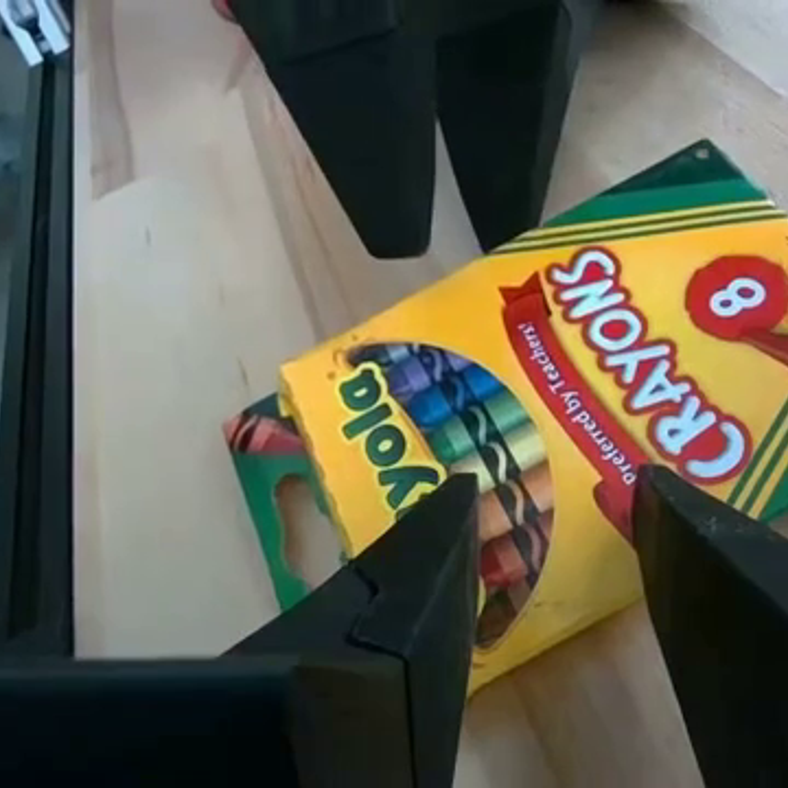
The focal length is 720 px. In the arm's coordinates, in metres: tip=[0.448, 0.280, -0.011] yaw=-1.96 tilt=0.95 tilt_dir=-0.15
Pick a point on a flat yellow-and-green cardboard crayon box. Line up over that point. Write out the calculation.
Flat yellow-and-green cardboard crayon box: at (640, 375)
Going straight down, the gripper lands at: (575, 516)
Gap right in the picture ~ 0.012 m
Gap up in the picture ~ 0.024 m
Picture right, in the arm's axes = (cos(yaw), sin(yaw)) = (cos(-1.96), sin(-1.96)) = (-0.379, -0.925)
Picture up, in the arm's axes = (-sin(yaw), cos(yaw)) = (0.925, -0.379)
Move = gap right * picture right + gap up * picture up = 0.012 * (-0.379, -0.925) + 0.024 * (0.925, -0.379) = (0.018, -0.020) m
New position = tip + move = (0.448, 0.280) + (0.018, -0.020) = (0.466, 0.260) m
Length of the move = sqrt(0.018**2 + (-0.020)**2) = 0.027 m
Lined up already (within 0.02 m)? 0.027 >= 0.02, so no
